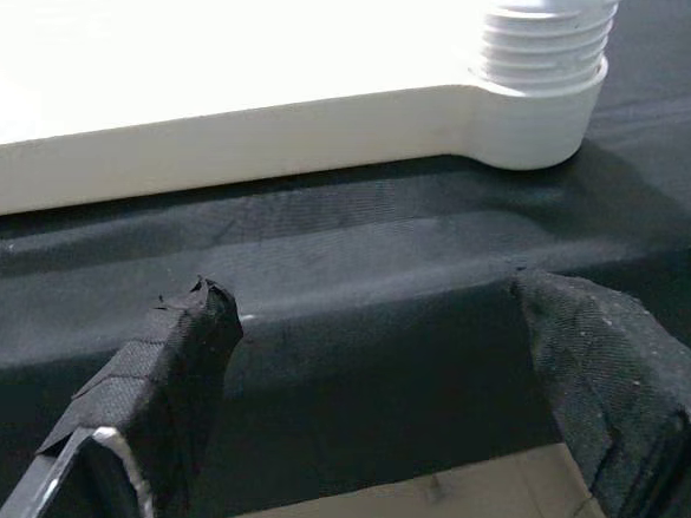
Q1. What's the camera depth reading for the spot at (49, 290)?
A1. About 17.9 cm.

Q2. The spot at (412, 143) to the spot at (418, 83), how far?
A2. About 2.6 cm.

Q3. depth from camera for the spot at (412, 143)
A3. About 20.5 cm.

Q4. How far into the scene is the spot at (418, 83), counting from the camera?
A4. About 18.9 cm.

